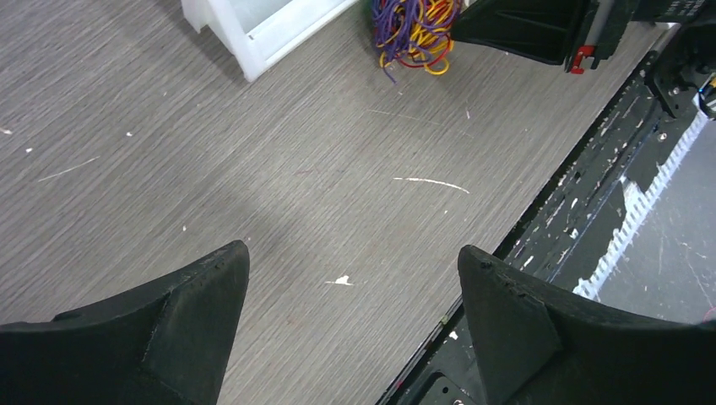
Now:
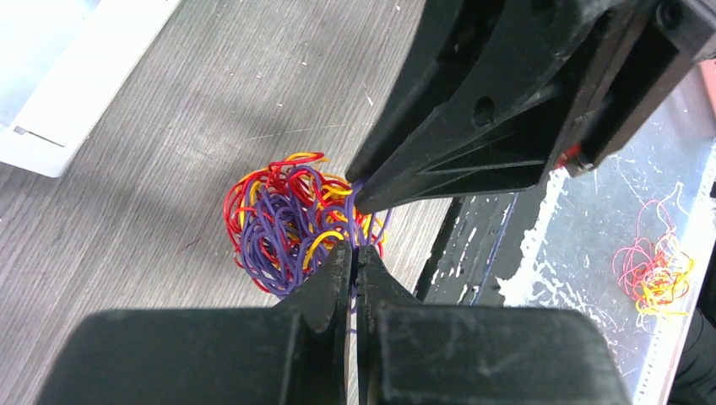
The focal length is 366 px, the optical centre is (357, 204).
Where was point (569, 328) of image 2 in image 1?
on the gripper
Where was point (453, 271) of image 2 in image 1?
hidden
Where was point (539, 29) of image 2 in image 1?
moved
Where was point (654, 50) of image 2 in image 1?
moved
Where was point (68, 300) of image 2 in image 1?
[213, 178]
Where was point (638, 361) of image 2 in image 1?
out of view
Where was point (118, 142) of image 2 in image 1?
[285, 80]
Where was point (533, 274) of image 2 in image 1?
hidden
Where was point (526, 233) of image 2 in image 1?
[580, 282]
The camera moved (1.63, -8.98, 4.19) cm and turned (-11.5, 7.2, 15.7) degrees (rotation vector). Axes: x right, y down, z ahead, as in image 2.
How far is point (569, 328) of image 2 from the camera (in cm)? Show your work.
Match in image 1: it moves with the camera, so can't triangulate
Depth ~ 3.3 cm
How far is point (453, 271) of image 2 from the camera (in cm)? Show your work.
Match in image 1: hidden, so can't triangulate
Depth ~ 34.2 cm
